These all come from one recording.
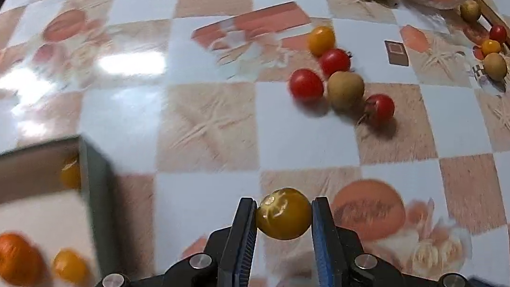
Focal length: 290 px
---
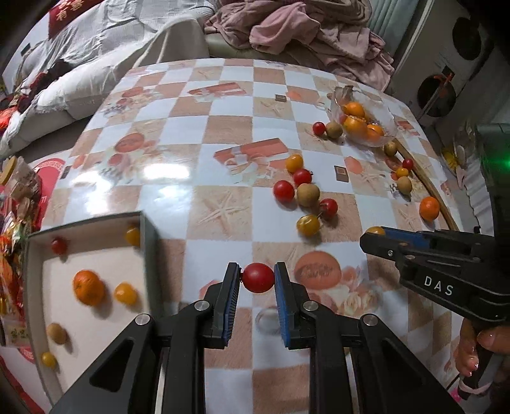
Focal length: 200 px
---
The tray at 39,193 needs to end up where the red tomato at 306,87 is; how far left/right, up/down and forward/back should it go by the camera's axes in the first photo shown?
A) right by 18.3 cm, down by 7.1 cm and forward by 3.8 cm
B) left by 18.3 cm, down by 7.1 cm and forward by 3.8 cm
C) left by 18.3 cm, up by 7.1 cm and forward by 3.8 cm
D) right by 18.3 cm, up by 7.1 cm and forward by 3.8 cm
D
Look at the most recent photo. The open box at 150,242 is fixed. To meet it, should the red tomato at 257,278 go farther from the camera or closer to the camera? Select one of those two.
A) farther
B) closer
A
